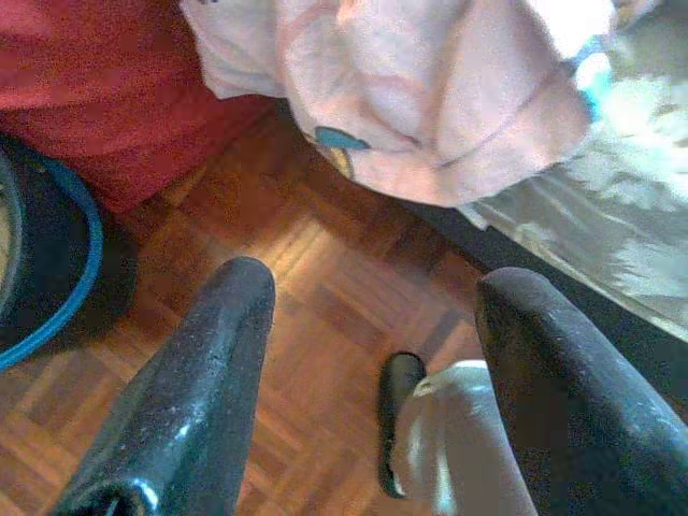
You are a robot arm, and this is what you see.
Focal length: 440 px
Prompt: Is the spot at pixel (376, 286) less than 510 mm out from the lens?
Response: nope

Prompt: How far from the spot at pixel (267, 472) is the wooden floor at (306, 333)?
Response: 204 mm

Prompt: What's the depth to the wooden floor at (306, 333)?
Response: 637 mm

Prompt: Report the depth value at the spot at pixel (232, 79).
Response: 430 mm

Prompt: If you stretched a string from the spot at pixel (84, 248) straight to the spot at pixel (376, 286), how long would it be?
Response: 374 mm

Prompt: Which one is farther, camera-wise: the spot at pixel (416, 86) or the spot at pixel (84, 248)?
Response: the spot at pixel (84, 248)

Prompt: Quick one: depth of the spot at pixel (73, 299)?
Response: 430 mm

